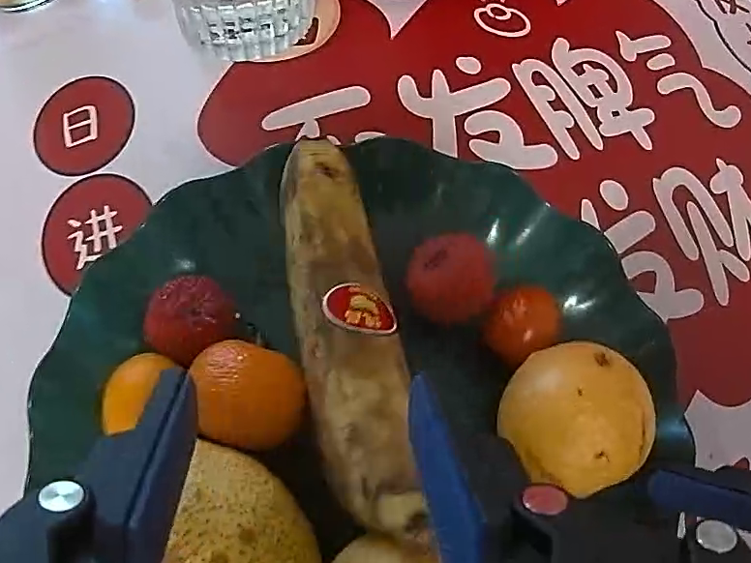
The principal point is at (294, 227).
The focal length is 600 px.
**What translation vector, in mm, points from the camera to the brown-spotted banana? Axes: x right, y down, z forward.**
(17, 32, 187)

